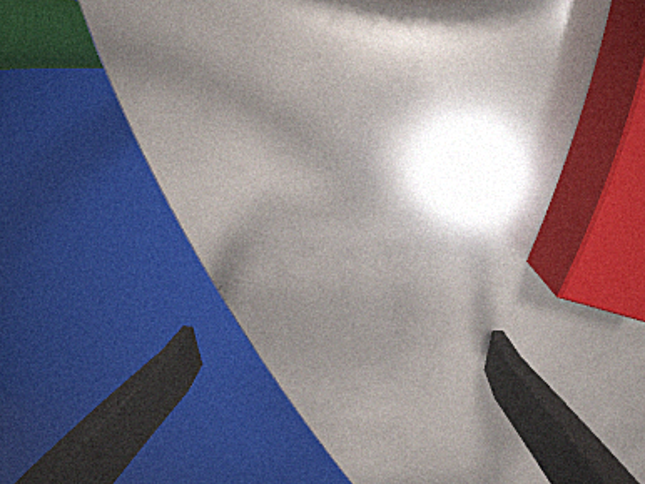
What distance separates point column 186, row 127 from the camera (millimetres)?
117mm.

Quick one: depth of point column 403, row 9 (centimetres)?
9.8cm.

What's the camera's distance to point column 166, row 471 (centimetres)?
149.5cm.

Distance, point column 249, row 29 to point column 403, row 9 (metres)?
0.044m.

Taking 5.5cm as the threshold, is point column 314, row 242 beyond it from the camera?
Yes.

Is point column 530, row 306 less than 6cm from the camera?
No.

